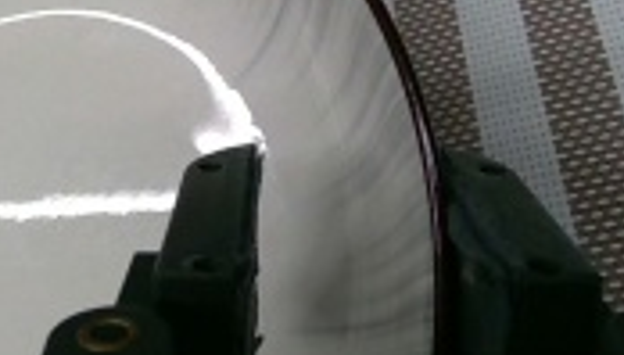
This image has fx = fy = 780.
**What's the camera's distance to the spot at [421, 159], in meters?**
Roughly 0.086 m

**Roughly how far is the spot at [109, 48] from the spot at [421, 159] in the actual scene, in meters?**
Roughly 0.089 m

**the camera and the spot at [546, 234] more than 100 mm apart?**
No

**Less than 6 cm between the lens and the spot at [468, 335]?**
No

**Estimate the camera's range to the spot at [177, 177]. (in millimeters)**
Roughly 131 mm

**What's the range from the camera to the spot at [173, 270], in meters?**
Roughly 0.069 m

